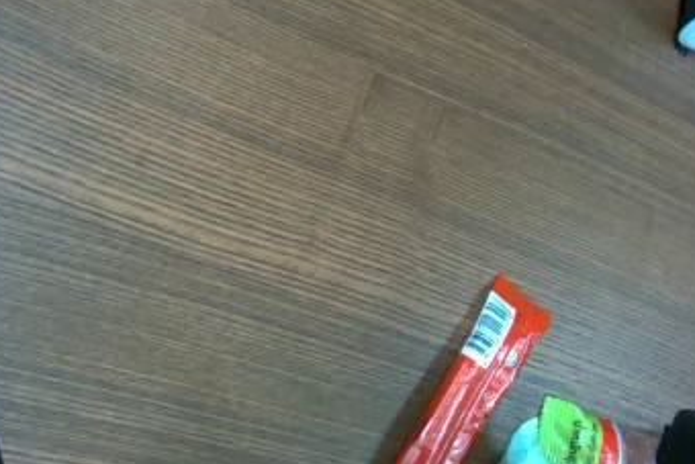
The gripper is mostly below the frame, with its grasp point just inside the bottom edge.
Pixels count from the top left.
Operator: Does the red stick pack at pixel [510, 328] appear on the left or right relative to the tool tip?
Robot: Right
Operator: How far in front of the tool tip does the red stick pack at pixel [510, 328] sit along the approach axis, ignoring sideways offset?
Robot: About 18.2 cm
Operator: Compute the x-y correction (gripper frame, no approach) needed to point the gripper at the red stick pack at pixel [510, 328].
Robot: Right by 8.3 cm, down by 11.0 cm
